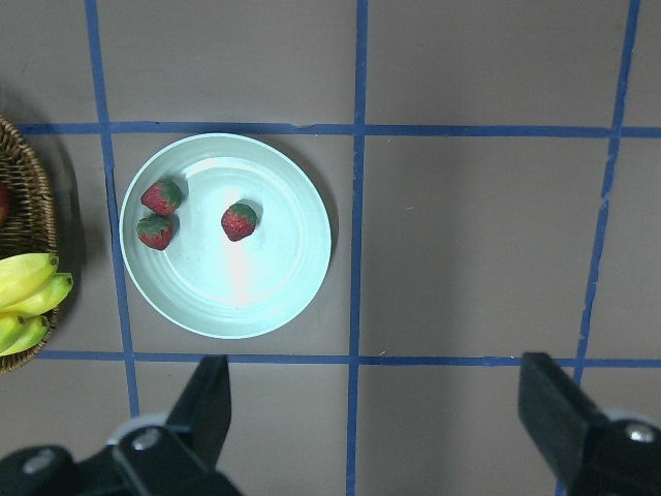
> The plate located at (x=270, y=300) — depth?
About 48.2 centimeters.
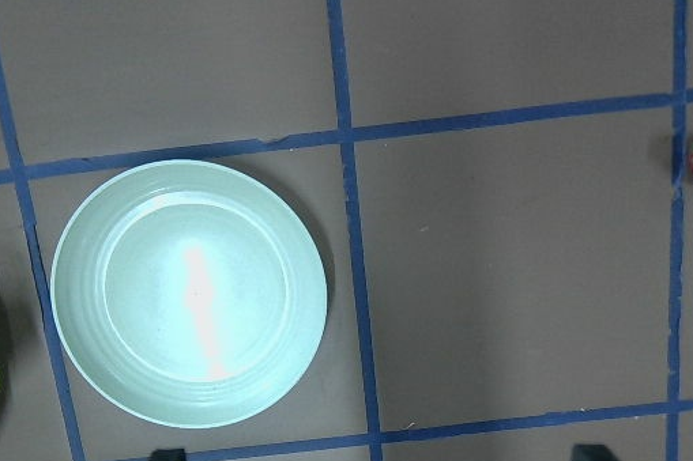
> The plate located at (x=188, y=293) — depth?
About 47.5 centimeters.
